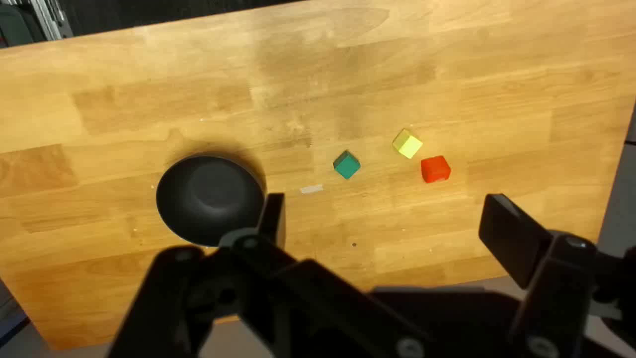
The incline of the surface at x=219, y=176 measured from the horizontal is 9 deg.
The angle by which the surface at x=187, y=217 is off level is 53 deg.
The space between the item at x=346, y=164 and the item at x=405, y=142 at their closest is 6.5 centimetres.
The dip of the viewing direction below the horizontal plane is 64 deg.
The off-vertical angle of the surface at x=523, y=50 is 90 deg.
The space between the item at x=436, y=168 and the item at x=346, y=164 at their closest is 11.7 centimetres.
